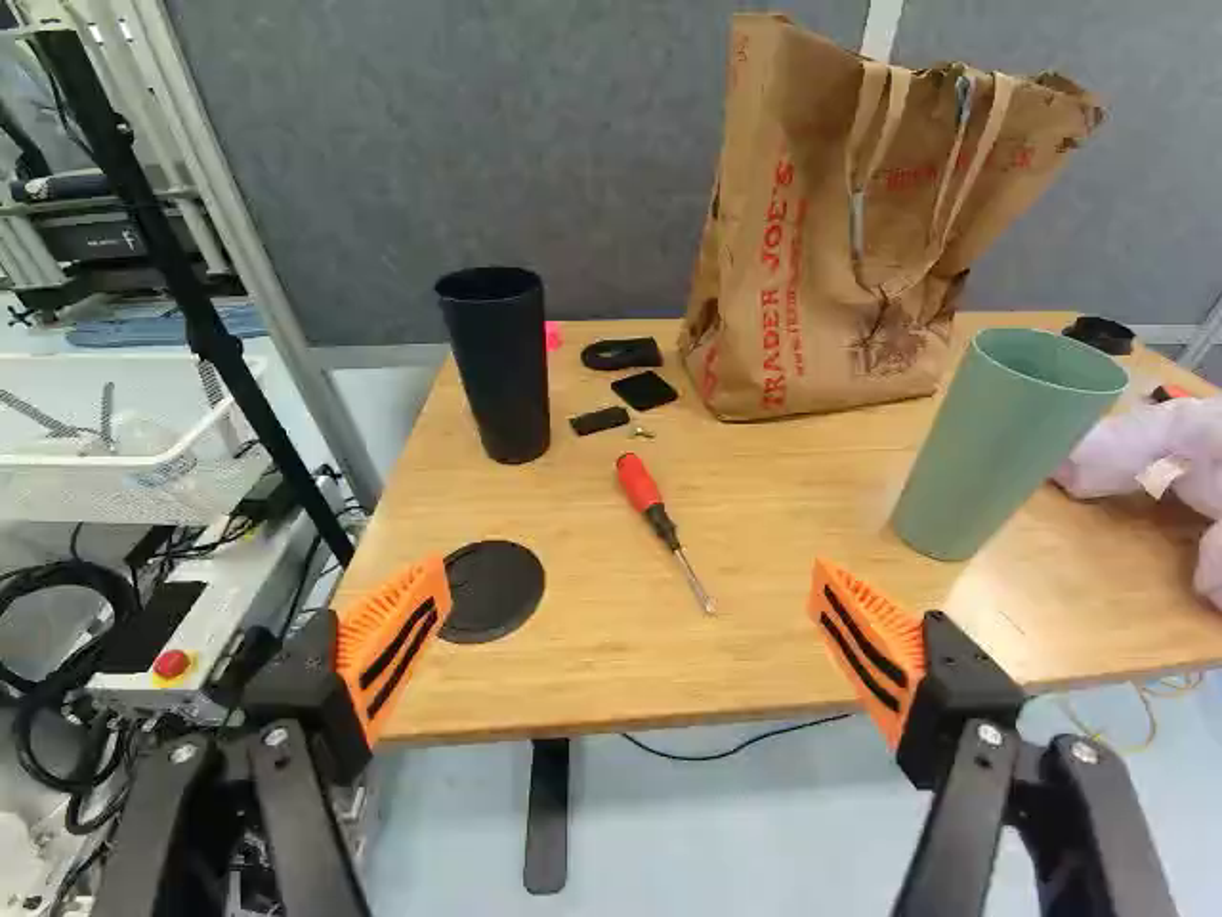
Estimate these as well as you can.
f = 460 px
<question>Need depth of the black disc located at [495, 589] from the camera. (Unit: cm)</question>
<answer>34.8 centimetres.</answer>
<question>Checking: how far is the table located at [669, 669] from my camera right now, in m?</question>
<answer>0.303 metres.</answer>
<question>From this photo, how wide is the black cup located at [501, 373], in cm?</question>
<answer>7.6 centimetres.</answer>
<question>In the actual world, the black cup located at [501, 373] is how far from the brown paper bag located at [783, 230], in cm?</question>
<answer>30.4 centimetres.</answer>
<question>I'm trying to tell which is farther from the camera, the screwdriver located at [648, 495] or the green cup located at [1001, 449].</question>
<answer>The screwdriver.</answer>
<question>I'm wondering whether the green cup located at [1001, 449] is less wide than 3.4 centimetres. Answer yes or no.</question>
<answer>No.</answer>
